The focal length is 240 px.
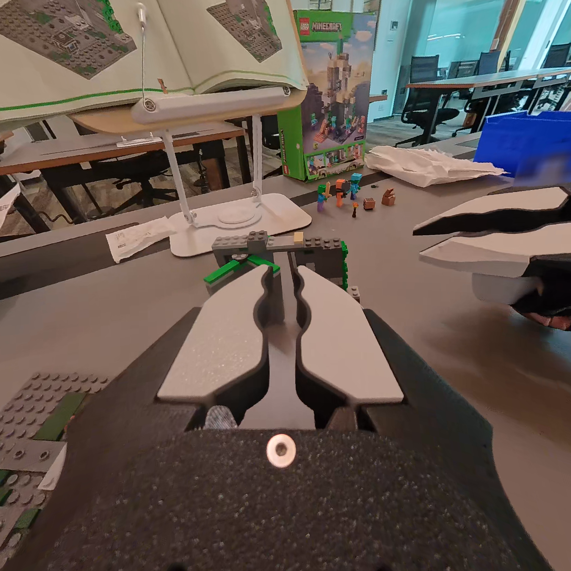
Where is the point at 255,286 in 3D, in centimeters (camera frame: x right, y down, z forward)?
(-1.4, 0.0, 10.7)

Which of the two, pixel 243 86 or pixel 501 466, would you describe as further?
pixel 243 86

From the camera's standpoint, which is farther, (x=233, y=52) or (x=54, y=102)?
(x=233, y=52)

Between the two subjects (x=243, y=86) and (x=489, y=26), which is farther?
(x=489, y=26)

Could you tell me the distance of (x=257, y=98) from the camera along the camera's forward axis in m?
0.312

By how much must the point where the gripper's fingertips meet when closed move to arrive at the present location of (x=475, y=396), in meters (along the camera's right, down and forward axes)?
(0.140, 0.090, 0.031)

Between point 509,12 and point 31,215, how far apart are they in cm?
619.1

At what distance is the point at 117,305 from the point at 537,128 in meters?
0.753

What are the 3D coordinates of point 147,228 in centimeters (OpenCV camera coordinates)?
(-23.1, -9.5, 40.2)

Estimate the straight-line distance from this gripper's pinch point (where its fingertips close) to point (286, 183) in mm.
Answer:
468

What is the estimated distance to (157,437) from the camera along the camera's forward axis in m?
0.054

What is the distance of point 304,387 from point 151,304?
0.828 feet

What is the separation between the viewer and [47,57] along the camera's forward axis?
208mm

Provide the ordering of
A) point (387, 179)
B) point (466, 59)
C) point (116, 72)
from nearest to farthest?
point (116, 72), point (387, 179), point (466, 59)

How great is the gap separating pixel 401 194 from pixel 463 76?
6.241 m

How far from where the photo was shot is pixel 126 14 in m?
0.235

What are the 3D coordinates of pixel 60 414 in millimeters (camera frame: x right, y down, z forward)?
(-162, 93, 173)

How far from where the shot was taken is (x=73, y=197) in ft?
6.343

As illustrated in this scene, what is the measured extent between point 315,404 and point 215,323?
0.043m

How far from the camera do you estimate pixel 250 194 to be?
20.20 inches

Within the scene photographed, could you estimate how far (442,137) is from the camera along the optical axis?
3.642 metres

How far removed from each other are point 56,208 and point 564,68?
615.7 cm

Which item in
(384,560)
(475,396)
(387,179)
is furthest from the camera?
(387,179)

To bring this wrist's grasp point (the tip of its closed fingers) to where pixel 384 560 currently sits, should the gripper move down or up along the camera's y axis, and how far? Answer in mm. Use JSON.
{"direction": "down", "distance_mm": 52}

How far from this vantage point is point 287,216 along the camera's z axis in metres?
0.416

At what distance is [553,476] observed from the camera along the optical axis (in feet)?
0.453

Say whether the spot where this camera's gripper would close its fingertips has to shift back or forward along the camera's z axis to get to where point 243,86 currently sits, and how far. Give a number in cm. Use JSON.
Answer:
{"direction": "forward", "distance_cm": 16.1}
